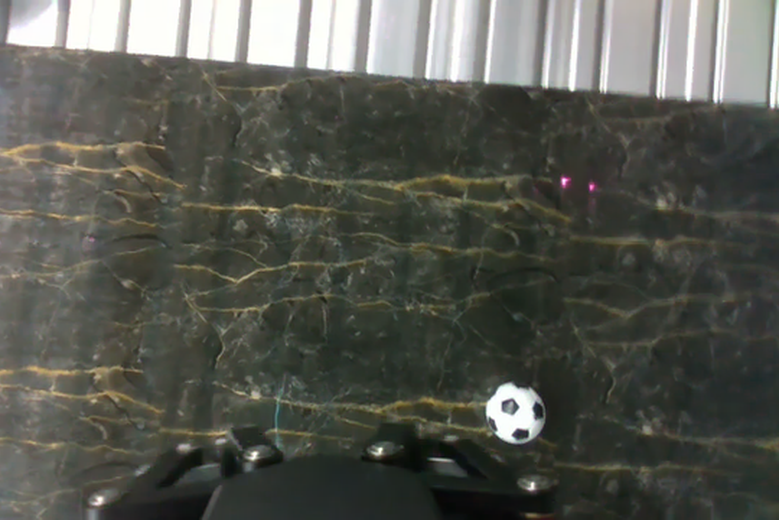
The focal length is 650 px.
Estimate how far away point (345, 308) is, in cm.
43.1
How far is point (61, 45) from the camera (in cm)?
43.4
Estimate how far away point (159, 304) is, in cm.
42.8
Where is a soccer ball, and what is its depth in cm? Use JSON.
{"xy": [517, 413], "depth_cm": 39.8}
